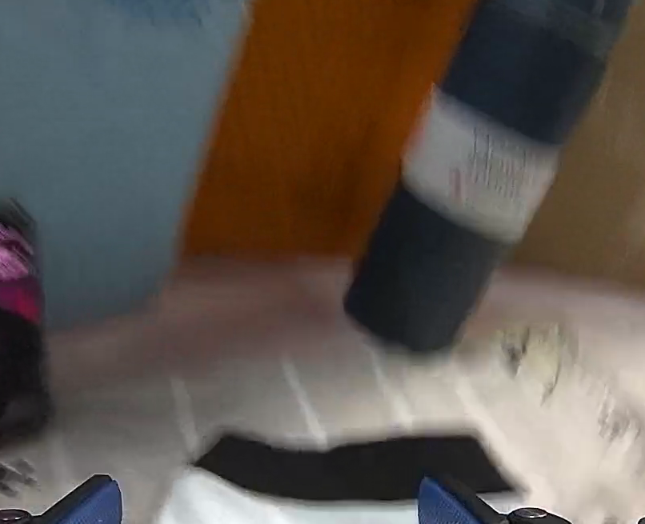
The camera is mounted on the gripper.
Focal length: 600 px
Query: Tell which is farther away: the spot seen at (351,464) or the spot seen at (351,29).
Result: spot seen at (351,29)
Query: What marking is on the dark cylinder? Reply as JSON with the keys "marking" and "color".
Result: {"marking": "wide band with blurry print", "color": "white"}
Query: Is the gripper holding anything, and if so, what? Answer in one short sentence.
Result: No, nothing can be seen held between the gripper's fingers.
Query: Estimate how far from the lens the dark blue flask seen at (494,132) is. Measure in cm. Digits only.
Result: 21.5
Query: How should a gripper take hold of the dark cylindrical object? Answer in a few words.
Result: Grip across its sides.
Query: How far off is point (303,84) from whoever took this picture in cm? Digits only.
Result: 25.1
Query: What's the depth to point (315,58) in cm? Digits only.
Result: 24.6
